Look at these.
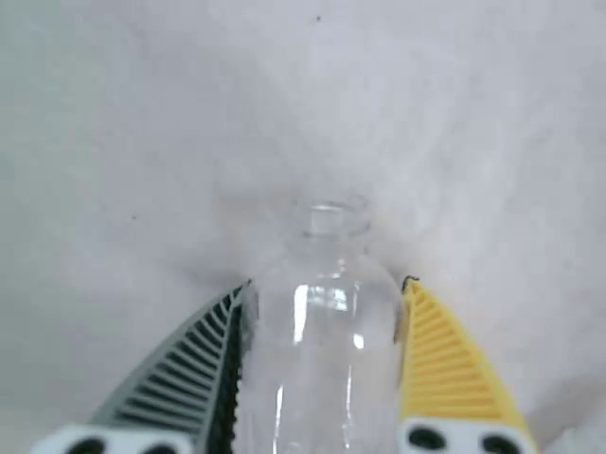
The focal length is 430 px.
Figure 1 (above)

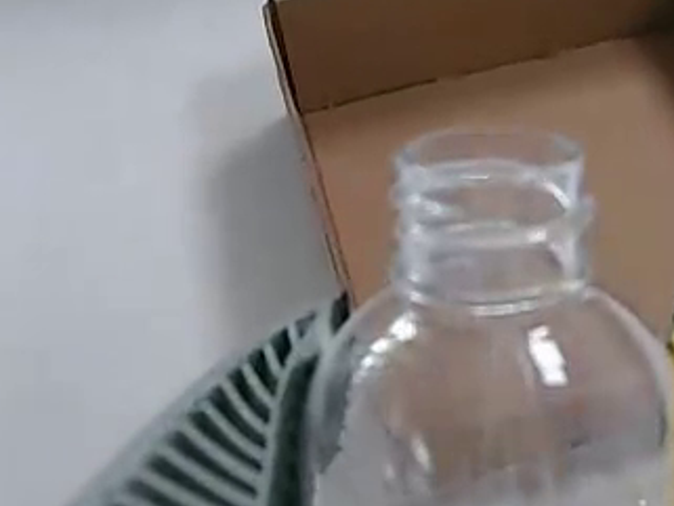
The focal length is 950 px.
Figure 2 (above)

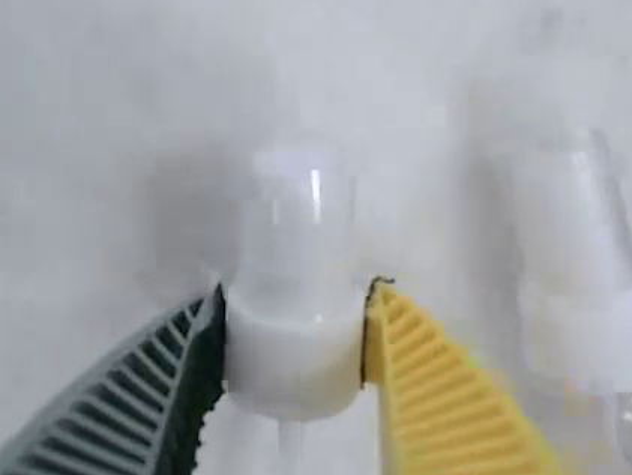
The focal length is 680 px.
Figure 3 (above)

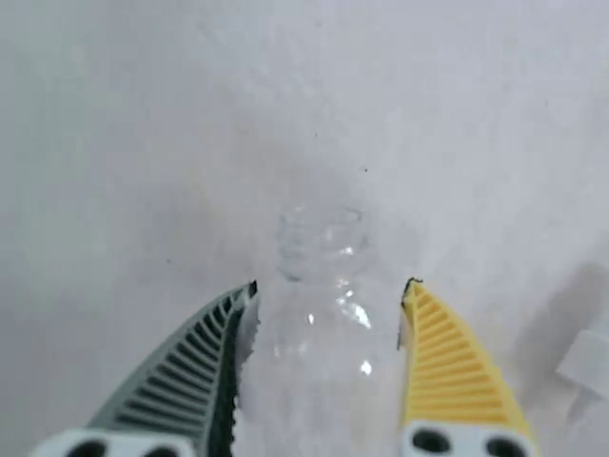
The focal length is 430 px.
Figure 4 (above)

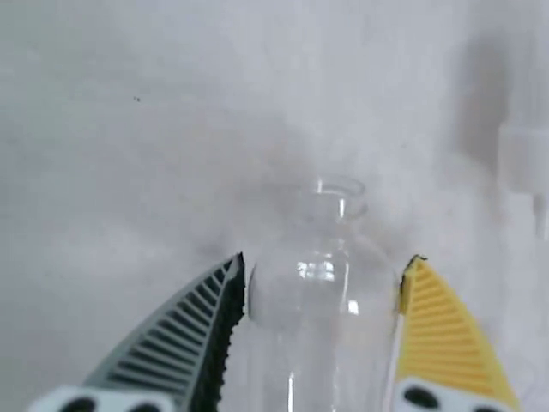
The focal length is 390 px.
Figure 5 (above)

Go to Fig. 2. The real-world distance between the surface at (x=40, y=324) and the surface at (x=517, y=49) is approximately 20.0 centimetres.
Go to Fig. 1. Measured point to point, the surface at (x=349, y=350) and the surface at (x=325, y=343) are 0.7 centimetres apart.
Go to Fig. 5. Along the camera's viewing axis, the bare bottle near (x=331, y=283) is 11.9 centimetres out.
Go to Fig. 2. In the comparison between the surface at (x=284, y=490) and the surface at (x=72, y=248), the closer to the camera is the surface at (x=284, y=490).
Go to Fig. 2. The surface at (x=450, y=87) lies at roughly 37.2 centimetres from the camera.
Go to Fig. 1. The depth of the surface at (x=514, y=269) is 12.7 centimetres.
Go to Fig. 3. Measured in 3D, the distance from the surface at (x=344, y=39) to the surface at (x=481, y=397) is 6.5 centimetres.
